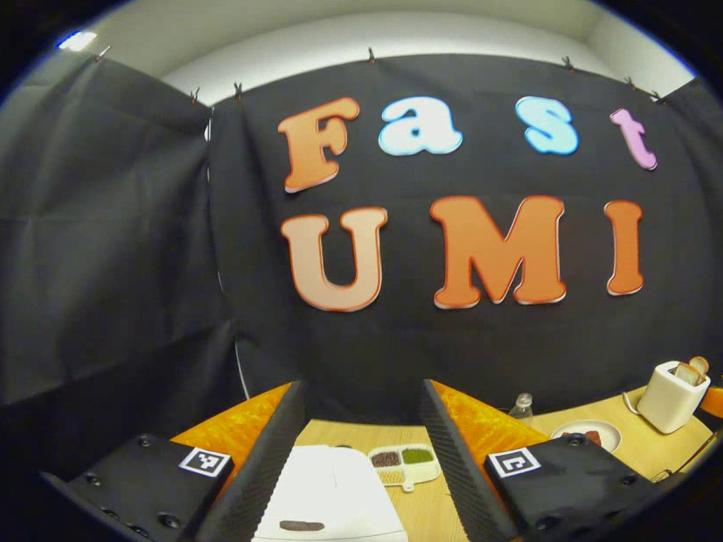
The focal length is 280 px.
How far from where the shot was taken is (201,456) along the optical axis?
0.196 ft

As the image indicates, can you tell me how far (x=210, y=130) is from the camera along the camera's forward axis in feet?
2.93

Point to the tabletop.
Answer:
[432, 524]

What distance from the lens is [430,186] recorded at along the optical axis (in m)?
0.67

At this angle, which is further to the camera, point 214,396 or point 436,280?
point 214,396

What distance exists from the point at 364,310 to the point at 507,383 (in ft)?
1.56

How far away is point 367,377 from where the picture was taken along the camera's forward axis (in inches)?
30.95

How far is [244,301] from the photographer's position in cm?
92.9

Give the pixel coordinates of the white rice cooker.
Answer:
[328,511]

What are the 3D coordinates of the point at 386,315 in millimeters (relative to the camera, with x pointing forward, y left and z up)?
(743, -69, -138)

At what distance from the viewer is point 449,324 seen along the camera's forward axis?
26.96 inches

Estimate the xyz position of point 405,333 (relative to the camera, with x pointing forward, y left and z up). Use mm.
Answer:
(729, -118, -191)

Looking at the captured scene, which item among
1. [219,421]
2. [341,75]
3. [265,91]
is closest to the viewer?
[219,421]

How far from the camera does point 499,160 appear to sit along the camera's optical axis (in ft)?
1.98

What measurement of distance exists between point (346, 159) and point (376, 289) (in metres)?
0.43

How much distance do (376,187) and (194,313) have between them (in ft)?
2.31

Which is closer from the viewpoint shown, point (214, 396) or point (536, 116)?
point (536, 116)

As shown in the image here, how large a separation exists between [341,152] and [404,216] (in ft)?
0.95

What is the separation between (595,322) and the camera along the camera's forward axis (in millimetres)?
552
